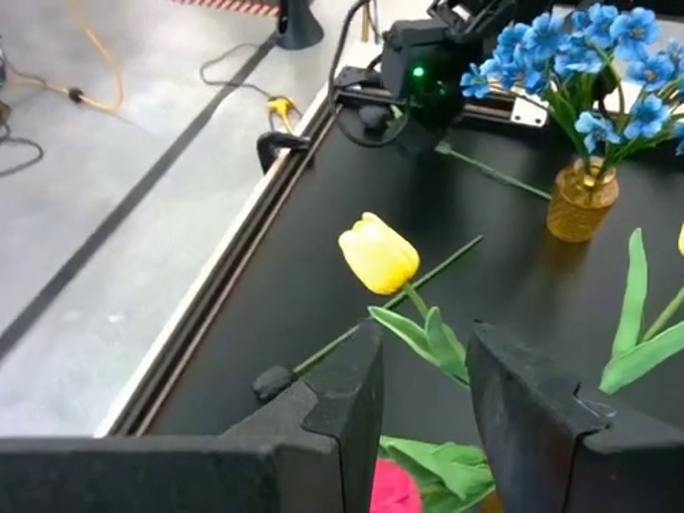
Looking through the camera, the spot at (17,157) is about 2.20m away.
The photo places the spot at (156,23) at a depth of 2.76m.
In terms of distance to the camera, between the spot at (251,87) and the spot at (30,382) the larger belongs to the spot at (251,87).
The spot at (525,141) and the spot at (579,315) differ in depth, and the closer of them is the spot at (579,315).
